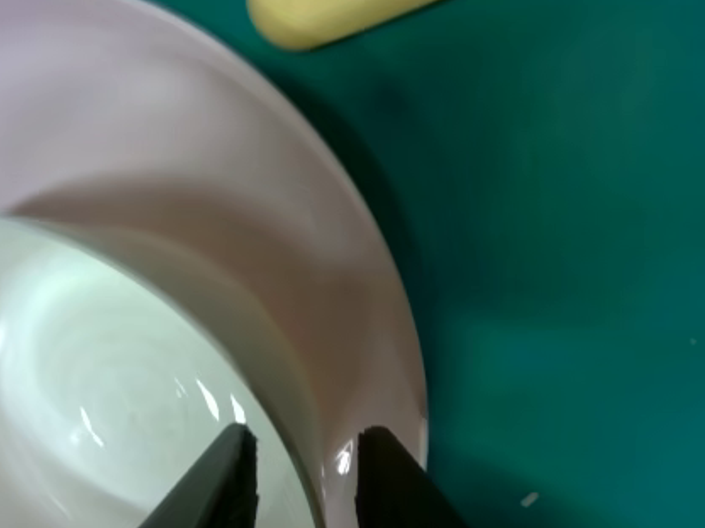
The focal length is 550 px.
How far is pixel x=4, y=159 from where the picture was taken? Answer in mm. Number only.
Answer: 128
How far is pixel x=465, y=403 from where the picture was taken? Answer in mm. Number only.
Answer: 132
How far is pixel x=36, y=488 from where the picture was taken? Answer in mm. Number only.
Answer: 142
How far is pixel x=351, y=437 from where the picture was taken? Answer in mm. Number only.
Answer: 128
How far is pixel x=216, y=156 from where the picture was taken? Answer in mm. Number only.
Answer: 119
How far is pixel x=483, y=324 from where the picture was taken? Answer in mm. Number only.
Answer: 127
